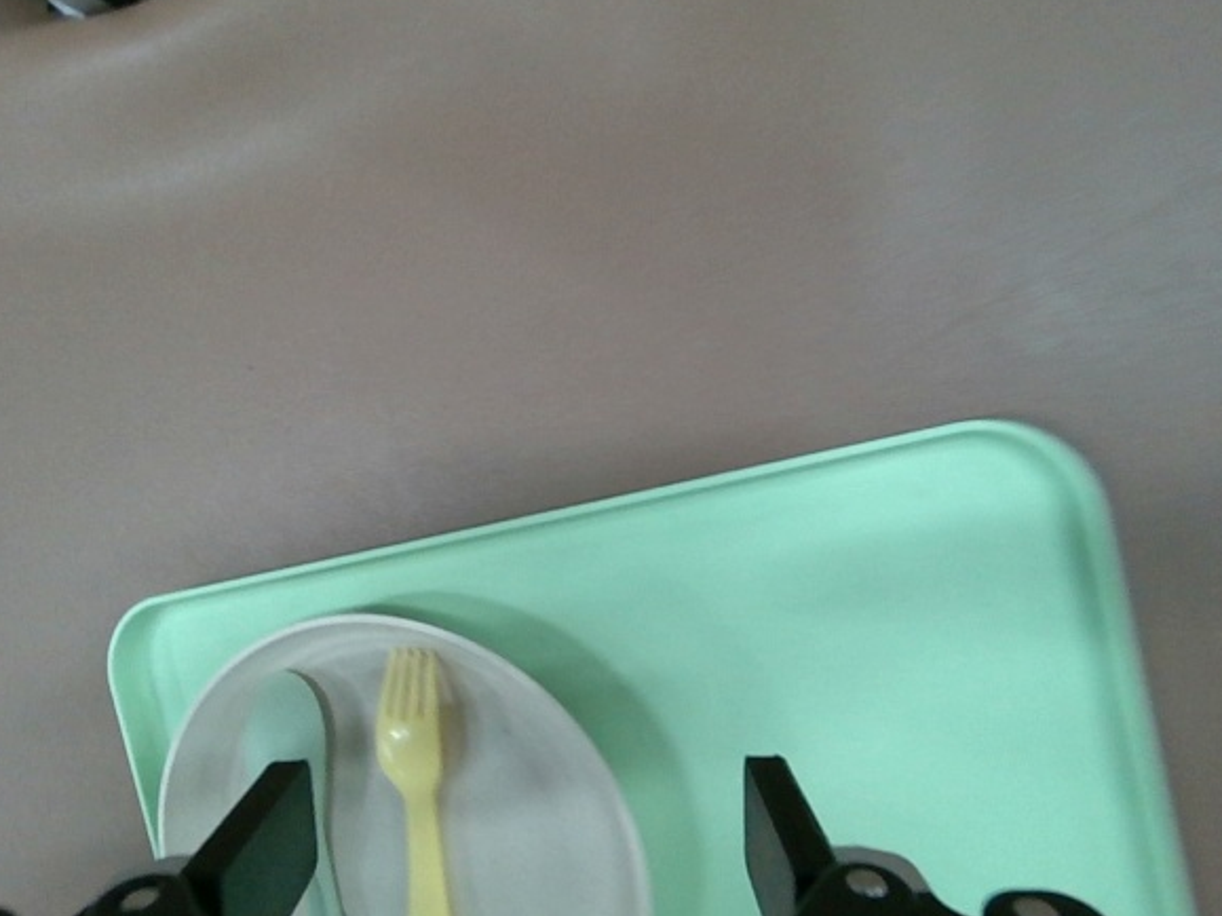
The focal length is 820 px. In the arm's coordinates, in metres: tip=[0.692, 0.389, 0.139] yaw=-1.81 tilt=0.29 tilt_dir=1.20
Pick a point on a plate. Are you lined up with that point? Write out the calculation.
Plate: at (547, 879)
Going straight down, the gripper lands at: (656, 617)
Error right in the image ≈ -0.042 m
Error up in the image ≈ -0.103 m
Image right, in the arm's axes = (cos(yaw), sin(yaw)) = (cos(-1.81), sin(-1.81)) = (-0.237, -0.972)
Image up, in the arm's axes = (-sin(yaw), cos(yaw)) = (0.972, -0.237)
Move = error right × image right + error up × image up = -0.042 × (-0.237, -0.972) + (-0.103) × (0.972, -0.237) = (-0.090, 0.065) m
Target = tip + move = (0.692, 0.389) + (-0.090, 0.065) = (0.602, 0.454) m
Distance to move = √((-0.090)² + 0.065²) = 0.111 m
Lined up (within 0.02 m)? 0.111 ≥ 0.02, so no
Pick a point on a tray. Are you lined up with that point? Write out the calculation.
Tray: at (895, 615)
Going straight down, the gripper lands at: (656, 617)
Error right in the image ≈ 0.081 m
Error up in the image ≈ 0.004 m
Image right, in the arm's axes = (cos(yaw), sin(yaw)) = (cos(-1.81), sin(-1.81)) = (-0.237, -0.972)
Image up, in the arm's axes = (-sin(yaw), cos(yaw)) = (0.972, -0.237)
Move = error right × image right + error up × image up = 0.081 × (-0.237, -0.972) + 0.004 × (0.972, -0.237) = (-0.015, -0.080) m
Target = tip + move = (0.692, 0.389) + (-0.015, -0.080) = (0.677, 0.309) m
Distance to move = √((-0.015)² + (-0.080)²) = 0.081 m
Lined up (within 0.02 m)? 0.081 ≥ 0.02, so no
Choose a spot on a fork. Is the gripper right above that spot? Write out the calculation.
Fork: at (406, 712)
Going straight down, the gripper lands at: (656, 617)
Error right in the image ≈ -0.093 m
Error up in the image ≈ -0.037 m
Image right, in the arm's axes = (cos(yaw), sin(yaw)) = (cos(-1.81), sin(-1.81)) = (-0.237, -0.972)
Image up, in the arm's axes = (-sin(yaw), cos(yaw)) = (0.972, -0.237)
Move = error right × image right + error up × image up = -0.093 × (-0.237, -0.972) + (-0.037) × (0.972, -0.237) = (-0.014, 0.099) m
Target = tip + move = (0.692, 0.389) + (-0.014, 0.099) = (0.678, 0.488) m
Distance to move = √((-0.014)² + 0.099²) = 0.100 m
Lined up (within 0.02 m)? 0.100 ≥ 0.02, so no
